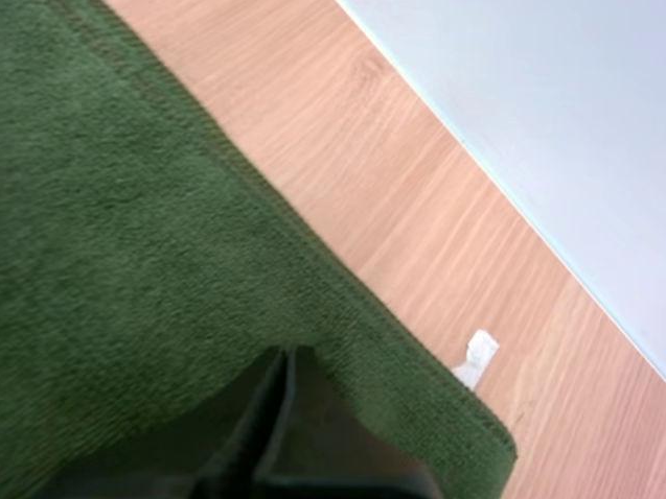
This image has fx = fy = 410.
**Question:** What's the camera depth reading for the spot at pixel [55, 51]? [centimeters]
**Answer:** around 12.1 cm

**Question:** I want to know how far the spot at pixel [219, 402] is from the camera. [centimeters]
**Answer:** around 7.8 cm

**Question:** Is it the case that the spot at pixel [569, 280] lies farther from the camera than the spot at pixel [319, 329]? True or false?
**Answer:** true

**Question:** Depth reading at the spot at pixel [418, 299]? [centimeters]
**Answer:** around 15.1 cm

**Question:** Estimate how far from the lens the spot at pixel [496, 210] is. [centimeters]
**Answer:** around 17.7 cm

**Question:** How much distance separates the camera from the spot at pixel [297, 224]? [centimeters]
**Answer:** around 13.6 cm

